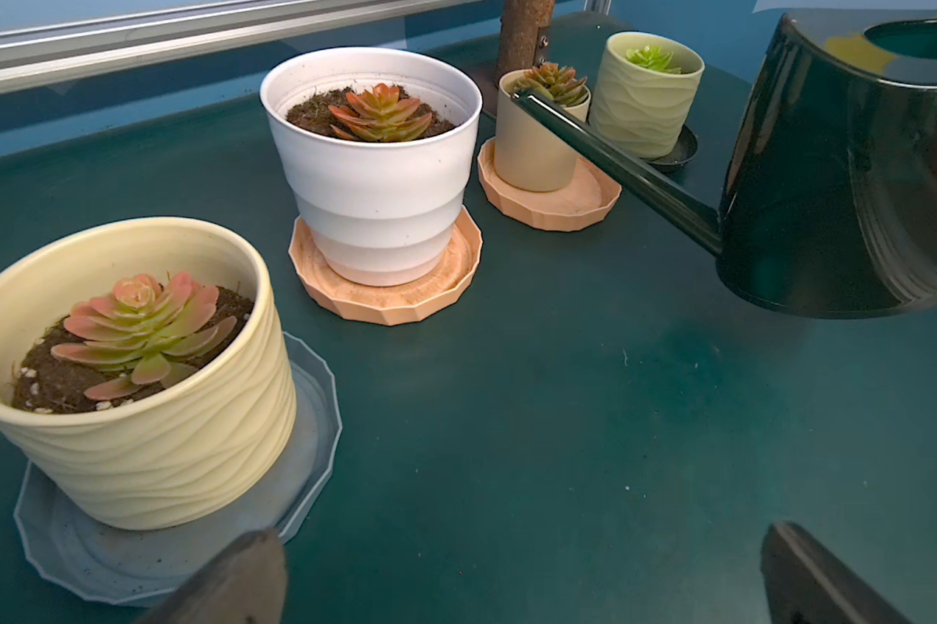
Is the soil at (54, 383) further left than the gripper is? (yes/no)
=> Yes.
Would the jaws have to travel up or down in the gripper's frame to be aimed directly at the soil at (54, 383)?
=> down
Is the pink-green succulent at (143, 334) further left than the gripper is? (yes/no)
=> Yes.
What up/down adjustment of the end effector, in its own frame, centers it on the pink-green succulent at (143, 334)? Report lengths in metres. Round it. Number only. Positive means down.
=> 0.04
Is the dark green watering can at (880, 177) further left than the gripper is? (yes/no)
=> No.
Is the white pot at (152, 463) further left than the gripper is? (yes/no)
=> Yes.
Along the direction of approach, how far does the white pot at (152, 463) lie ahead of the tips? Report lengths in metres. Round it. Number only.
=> 0.07
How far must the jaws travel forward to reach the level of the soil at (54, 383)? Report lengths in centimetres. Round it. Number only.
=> 9
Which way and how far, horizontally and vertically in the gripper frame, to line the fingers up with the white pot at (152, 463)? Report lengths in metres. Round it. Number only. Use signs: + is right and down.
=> -0.14, 0.06
